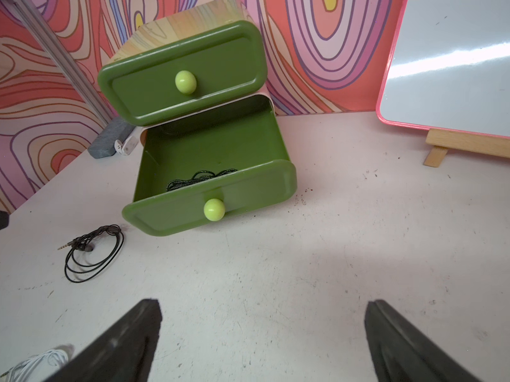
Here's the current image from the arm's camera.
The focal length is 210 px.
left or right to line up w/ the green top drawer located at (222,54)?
That's left.
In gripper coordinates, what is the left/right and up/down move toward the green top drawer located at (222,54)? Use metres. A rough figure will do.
You'd move 0.06 metres left and 0.11 metres up.
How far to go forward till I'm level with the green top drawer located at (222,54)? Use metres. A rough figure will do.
Looks like 0.24 metres.
